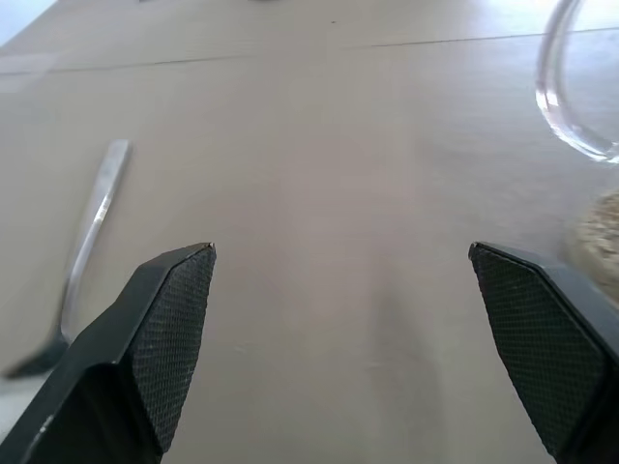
By what amount is the spot at (102, 193) deeper than the spot at (389, 373)?
9.1 cm
Can you tell how far the spot at (505, 313) is from the camera?
8.5 cm
which is nearer, the spot at (500, 325) or the spot at (585, 217)
The spot at (500, 325)
Measure the straight-line distance from the spot at (403, 343) to the spot at (585, 217).
9.4 cm
Is the spot at (167, 427) set back farther from the camera than the spot at (403, 343)?
Nope
how far between the spot at (102, 193) and the spot at (505, 313)
22.2 cm
I want to know how far the spot at (389, 373) is from the spot at (500, 325).
5.7 cm
